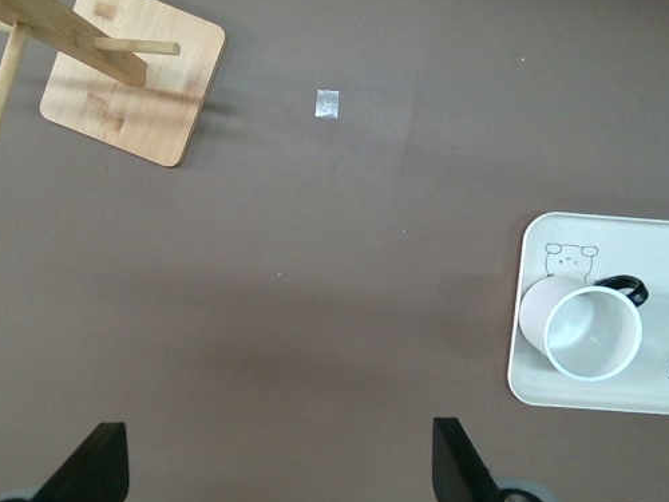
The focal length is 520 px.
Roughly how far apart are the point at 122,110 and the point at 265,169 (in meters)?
0.17

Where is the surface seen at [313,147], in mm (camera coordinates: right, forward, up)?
(-23, 561, 112)

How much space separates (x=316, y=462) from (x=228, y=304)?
0.21 metres

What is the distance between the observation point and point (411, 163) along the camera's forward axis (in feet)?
1.86

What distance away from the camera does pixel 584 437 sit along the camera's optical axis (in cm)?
61.3

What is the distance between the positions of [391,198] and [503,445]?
314 mm

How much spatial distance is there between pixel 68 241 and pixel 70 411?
0.20m

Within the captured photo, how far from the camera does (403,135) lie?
1.846 feet

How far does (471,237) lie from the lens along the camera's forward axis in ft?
1.90

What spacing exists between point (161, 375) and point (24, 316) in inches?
6.60

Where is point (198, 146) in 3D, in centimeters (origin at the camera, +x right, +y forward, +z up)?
(-14.8, 55.6, 11.4)

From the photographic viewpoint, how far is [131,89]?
1.765 feet

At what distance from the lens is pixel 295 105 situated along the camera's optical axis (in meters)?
0.55

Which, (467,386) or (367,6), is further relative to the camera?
(467,386)

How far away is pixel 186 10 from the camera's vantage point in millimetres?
538

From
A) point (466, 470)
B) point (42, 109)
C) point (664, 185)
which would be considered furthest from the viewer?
point (664, 185)

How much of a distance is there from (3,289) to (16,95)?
21.6 cm

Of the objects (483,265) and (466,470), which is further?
(483,265)

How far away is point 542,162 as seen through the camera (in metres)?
0.57

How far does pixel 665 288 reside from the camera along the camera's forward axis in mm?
594

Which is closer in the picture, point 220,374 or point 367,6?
point 367,6

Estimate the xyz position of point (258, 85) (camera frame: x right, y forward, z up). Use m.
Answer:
(-0.081, 0.550, 0.179)

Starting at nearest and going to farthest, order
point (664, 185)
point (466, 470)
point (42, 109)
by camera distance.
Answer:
point (466, 470) < point (42, 109) < point (664, 185)
